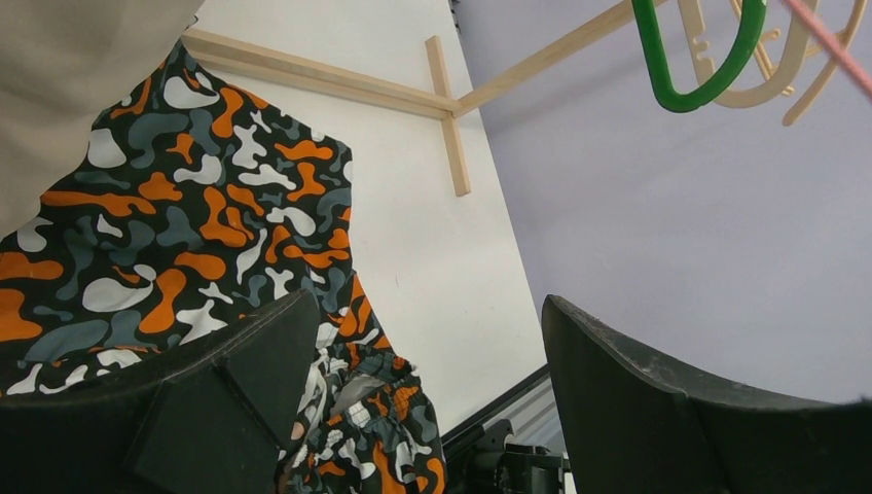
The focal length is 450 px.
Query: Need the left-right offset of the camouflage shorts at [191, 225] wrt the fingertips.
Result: Just about 22.1 cm left.
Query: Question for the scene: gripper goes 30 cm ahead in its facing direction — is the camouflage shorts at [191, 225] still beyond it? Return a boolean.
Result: False
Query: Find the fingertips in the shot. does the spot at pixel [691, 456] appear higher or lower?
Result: The spot at pixel [691, 456] is lower in the shot.
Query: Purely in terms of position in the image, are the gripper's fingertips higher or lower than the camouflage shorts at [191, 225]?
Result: The gripper's fingertips are lower in the image.
